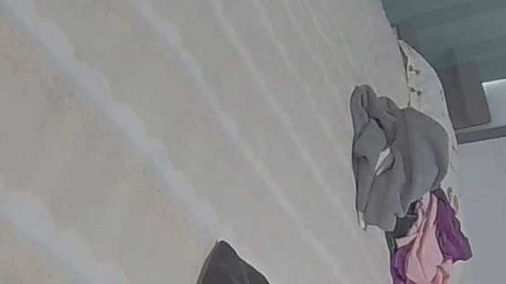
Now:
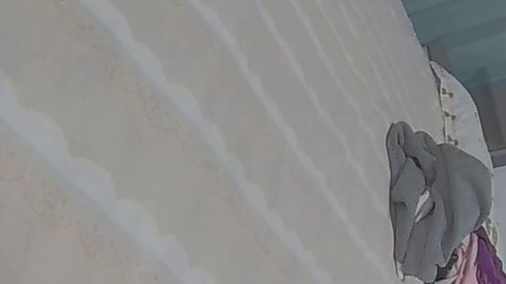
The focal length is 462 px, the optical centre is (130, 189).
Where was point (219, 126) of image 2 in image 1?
[196, 58]
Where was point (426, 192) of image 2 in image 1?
[387, 148]
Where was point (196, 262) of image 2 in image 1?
[177, 166]
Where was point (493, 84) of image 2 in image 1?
[460, 66]
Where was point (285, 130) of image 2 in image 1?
[255, 73]
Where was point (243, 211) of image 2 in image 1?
[217, 133]
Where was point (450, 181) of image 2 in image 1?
[409, 140]
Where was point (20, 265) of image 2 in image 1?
[37, 139]
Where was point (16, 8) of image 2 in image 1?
out of view
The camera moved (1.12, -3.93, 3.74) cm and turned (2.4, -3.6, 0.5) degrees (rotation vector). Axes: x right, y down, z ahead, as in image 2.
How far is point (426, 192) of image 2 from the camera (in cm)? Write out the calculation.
Match in image 1: (387, 148)
Lens distortion: too large to triangulate
Estimated depth ~ 54.3 cm
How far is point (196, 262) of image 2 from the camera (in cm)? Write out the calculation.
Match in image 1: (177, 166)
Lens distortion: small
Without the rotation = (177, 166) rotated by (-2.4, 3.6, -0.5) degrees = (206, 185)
Parallax in y = 185 - 262 = -77 px
Pixels from centre = 185 - 189 = -4 px
Depth = (focal length * move down - pixels from centre * move ahead) / parallax = (462 * (-3.93) - (-4) * 3.74) / (-77) = (-1815.66 - (-14.96)) / (-77) = -1800.7 / (-77) = 23.4 cm
